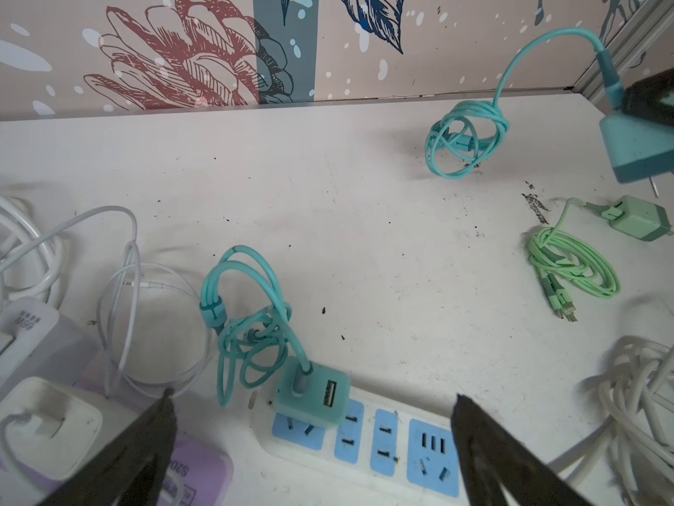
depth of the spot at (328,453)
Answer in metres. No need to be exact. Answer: 0.18 m
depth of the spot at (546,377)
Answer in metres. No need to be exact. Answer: 0.27 m
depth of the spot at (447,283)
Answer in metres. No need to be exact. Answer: 0.30 m
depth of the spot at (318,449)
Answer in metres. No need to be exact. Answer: 0.18 m
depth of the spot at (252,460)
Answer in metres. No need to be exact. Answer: 0.20 m
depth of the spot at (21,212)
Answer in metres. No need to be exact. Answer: 0.20 m
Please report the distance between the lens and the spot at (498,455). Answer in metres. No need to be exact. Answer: 0.08 m
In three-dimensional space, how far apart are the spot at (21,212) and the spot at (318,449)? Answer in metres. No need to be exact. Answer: 0.28 m
